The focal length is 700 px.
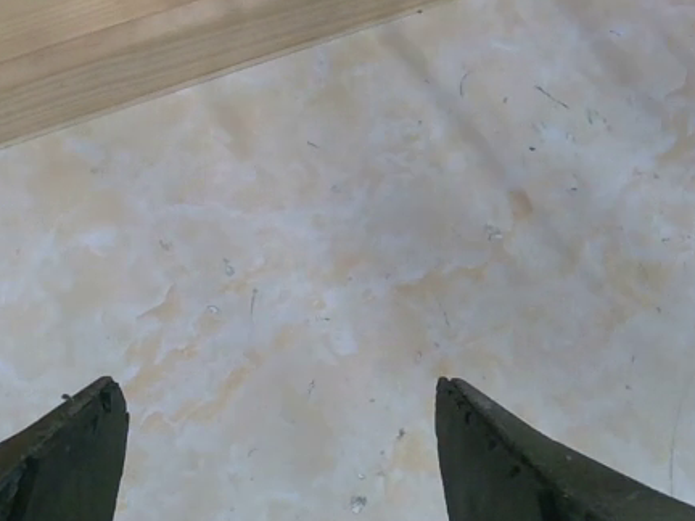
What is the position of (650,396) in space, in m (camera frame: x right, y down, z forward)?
(0.166, 0.076, 0.397)

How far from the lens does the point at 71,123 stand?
0.40 m

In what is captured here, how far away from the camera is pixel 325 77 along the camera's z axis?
1.427 ft

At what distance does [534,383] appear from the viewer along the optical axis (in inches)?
15.37

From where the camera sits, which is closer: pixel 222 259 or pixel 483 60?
pixel 222 259

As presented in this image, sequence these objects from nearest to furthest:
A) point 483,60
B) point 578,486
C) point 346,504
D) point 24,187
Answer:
point 578,486 < point 346,504 < point 24,187 < point 483,60

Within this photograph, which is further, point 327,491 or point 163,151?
point 163,151

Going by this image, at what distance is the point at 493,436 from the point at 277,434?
26.7 centimetres

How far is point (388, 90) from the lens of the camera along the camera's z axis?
438mm

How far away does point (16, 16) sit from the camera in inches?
16.38

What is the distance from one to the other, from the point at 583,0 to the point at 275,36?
0.21 metres

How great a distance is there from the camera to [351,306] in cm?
39.1

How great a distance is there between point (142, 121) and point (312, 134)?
0.334ft

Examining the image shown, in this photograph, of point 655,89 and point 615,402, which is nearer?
point 615,402

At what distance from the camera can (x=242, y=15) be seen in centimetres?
38.5

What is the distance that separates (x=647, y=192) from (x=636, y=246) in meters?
0.04

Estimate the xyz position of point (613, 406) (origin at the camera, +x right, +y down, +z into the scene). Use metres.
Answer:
(0.145, 0.081, 0.392)

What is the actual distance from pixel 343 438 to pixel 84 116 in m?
0.24

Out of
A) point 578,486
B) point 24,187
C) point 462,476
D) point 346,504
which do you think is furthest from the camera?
point 24,187

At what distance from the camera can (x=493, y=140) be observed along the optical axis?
43.6cm

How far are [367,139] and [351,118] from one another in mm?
17

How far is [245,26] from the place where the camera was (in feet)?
1.30

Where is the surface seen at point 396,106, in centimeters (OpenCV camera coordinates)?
(2.8, -9.3, 43.5)
